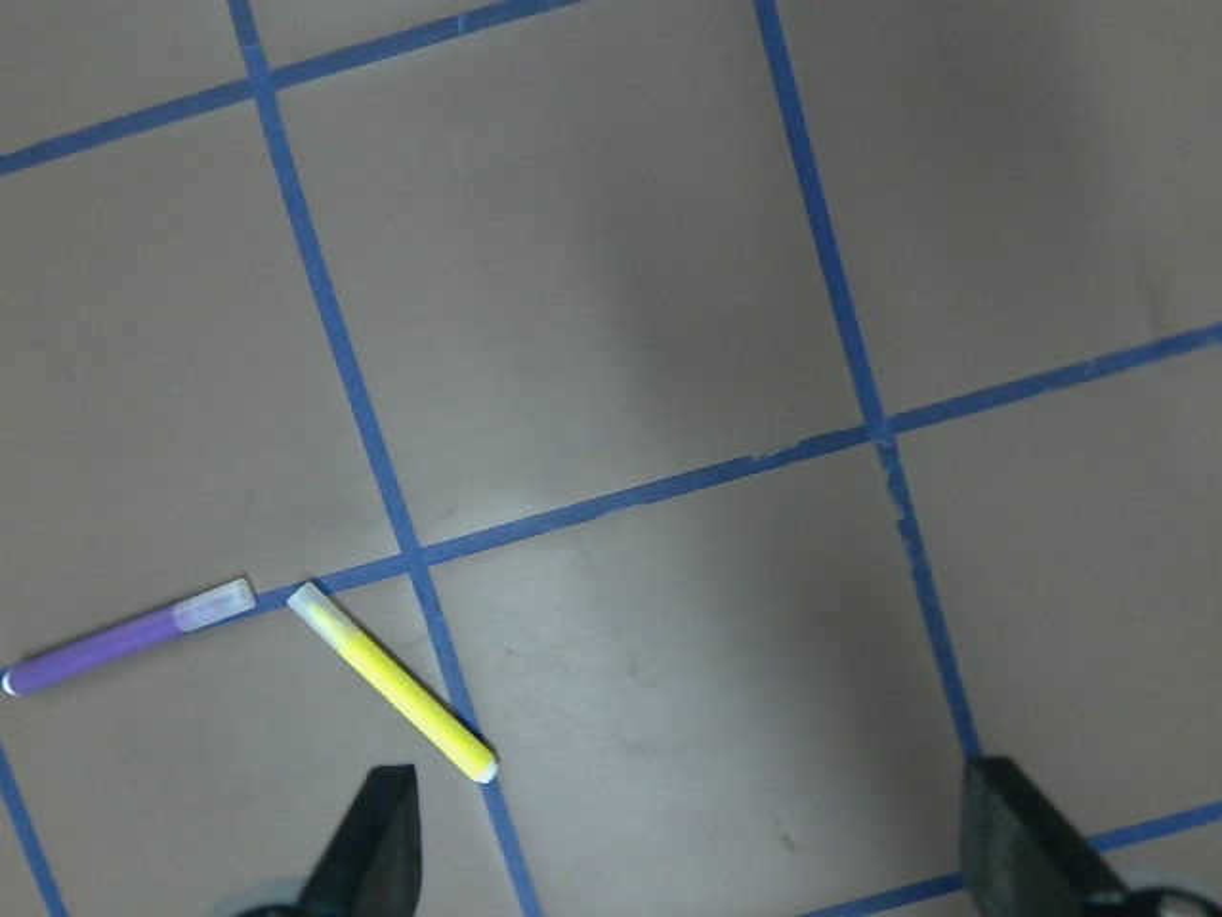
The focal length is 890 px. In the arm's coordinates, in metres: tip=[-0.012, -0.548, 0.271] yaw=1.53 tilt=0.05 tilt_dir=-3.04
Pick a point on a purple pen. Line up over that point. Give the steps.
Purple pen: pixel (35, 673)
Going straight down, the gripper lands at: (650, 543)
Offset right in the picture ≈ -0.309 m
Offset up in the picture ≈ -0.058 m
Picture right, in the arm's axes = (cos(yaw), sin(yaw)) = (cos(1.53), sin(1.53)) = (0.041, 0.999)
Picture up, in the arm's axes = (-sin(yaw), cos(yaw)) = (-0.999, 0.041)
Move = offset right × picture right + offset up × picture up = -0.309 × (0.041, 0.999) + (-0.058) × (-0.999, 0.041) = (0.045, -0.311) m
New position = tip + move = (-0.012, -0.548) + (0.045, -0.311) = (0.033, -0.859) m
Length of the move = √(0.045² + (-0.311)²) = 0.314 m
Lined up already (within 0.02 m)? 0.314 ≥ 0.02, so no
